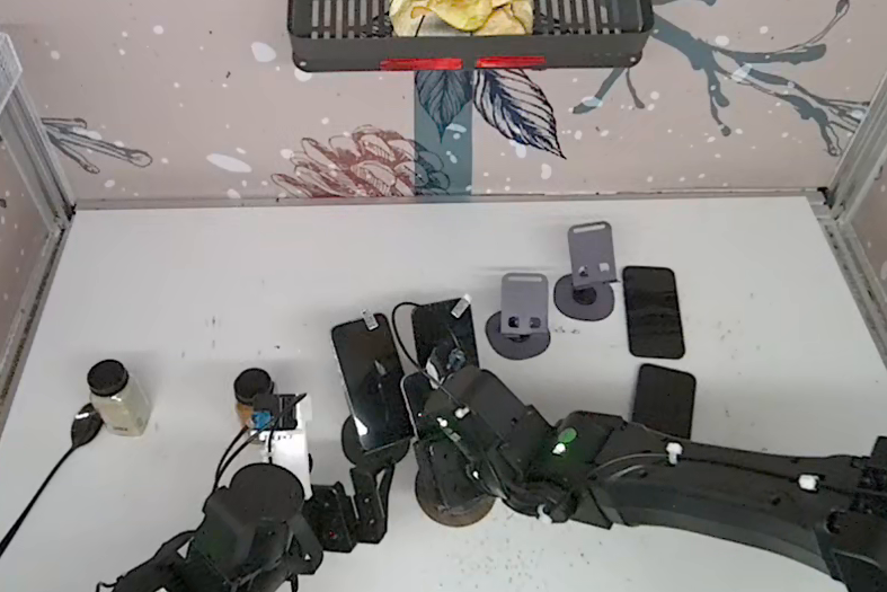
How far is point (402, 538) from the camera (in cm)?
89.6
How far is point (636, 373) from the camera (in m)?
1.037
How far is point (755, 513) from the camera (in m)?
0.515
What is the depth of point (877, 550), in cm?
44.9
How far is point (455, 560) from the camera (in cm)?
88.7
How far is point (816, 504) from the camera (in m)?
0.498
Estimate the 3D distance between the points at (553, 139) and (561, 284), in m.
0.232
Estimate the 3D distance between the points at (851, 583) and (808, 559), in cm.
4.1
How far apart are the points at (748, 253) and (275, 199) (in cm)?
71.1
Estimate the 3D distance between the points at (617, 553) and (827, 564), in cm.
43.8
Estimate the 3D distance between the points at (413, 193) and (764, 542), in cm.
84.2
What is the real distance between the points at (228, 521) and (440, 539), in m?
0.378
